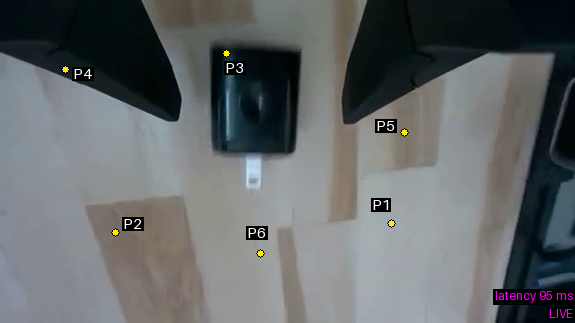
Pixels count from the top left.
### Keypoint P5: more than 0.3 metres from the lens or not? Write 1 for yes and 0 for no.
0

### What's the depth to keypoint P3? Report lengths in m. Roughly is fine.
0.10

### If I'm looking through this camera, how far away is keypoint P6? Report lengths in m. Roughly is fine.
0.16

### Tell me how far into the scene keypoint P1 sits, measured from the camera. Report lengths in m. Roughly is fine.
0.16

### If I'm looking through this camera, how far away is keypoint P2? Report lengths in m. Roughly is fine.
0.15

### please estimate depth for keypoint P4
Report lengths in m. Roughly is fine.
0.07

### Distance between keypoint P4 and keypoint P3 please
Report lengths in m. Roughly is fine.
0.05

